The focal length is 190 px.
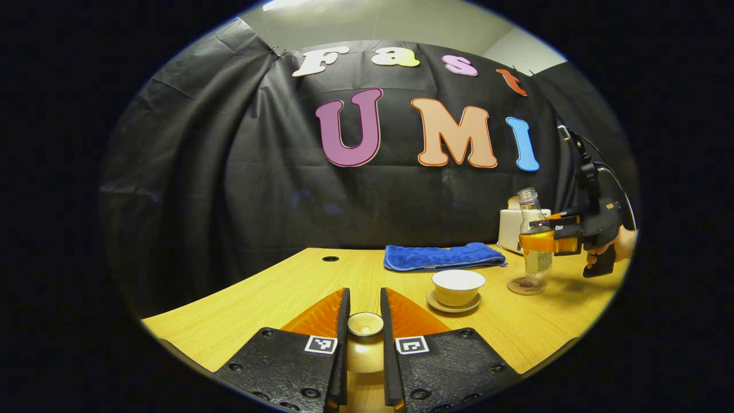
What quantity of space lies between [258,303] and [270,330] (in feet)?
0.79

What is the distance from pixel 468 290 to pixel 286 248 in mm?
645

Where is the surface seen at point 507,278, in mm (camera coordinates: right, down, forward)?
(317, 174, 294)

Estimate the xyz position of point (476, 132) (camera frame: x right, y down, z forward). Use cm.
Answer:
(41.7, -33.2, 54.6)

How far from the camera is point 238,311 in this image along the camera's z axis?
0.626 feet

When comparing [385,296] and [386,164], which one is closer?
[385,296]

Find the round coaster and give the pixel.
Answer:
(526,285)

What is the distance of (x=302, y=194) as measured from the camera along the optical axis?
2.186 feet

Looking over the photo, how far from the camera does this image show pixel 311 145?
649 millimetres

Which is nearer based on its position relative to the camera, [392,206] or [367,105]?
[367,105]

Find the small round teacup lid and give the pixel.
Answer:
[365, 324]

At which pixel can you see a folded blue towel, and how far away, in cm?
(441, 256), 42.1 cm

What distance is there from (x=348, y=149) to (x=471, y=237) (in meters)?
0.59

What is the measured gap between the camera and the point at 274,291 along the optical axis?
29.2cm

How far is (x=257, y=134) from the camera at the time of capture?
56.4 centimetres

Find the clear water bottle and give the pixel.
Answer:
[538, 264]

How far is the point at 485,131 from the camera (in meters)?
0.54

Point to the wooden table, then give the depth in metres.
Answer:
[275,298], 0.264 metres

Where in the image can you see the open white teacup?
(458, 285)

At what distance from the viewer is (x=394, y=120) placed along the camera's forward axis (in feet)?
1.92

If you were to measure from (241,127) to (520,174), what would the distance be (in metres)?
1.14

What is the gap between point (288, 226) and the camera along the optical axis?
661 millimetres
